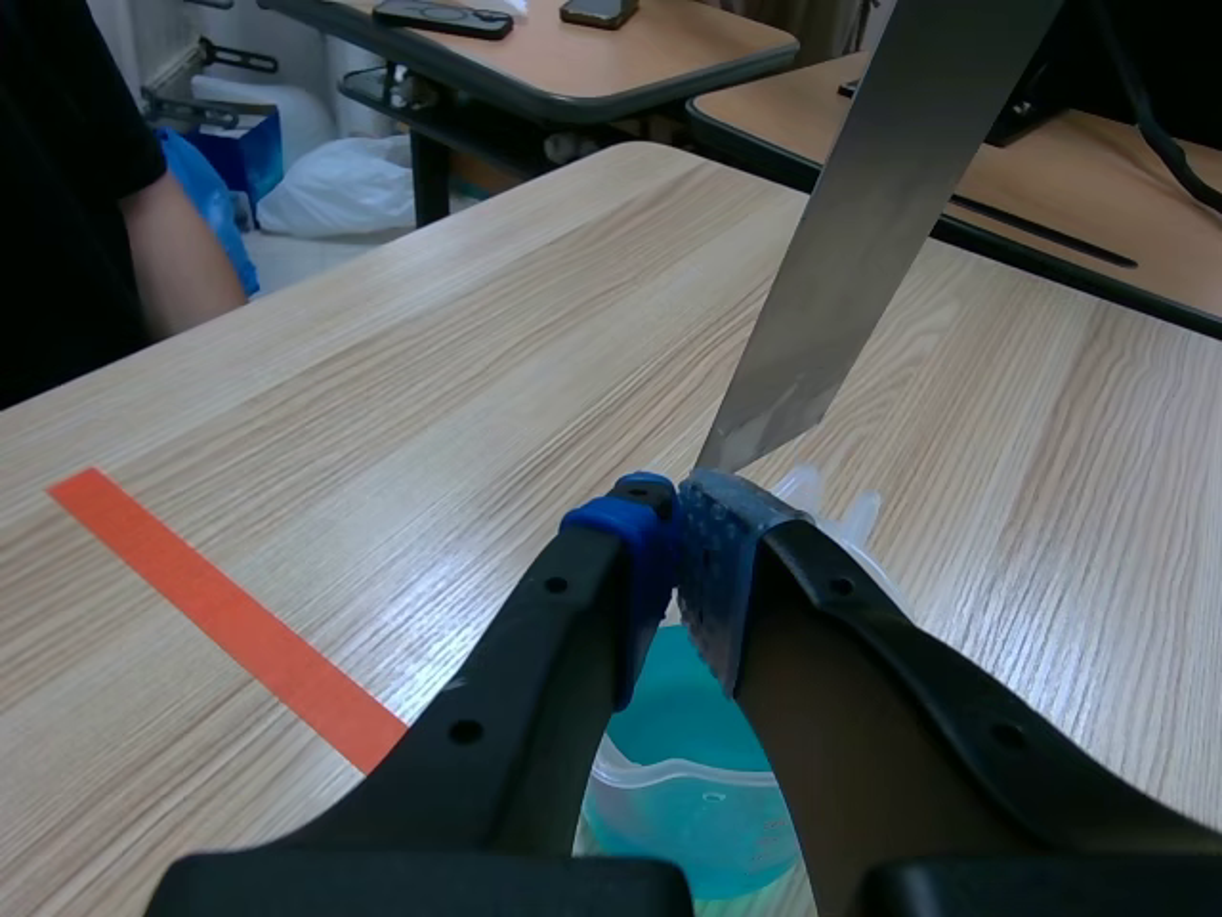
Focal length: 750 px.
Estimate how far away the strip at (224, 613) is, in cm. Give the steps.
Actual size ~ 1.9 cm
Edges: (207, 634), (243, 592)
Apparent size = sqrt((243 - 207)**2 + (634 - 592)**2) = 55 px
Depth = focal length * actual size / apparent size = 750 * 1.9 / 55 = 25.9 cm
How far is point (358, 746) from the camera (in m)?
0.247
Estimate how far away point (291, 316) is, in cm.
42.1
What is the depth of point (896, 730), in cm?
7.2
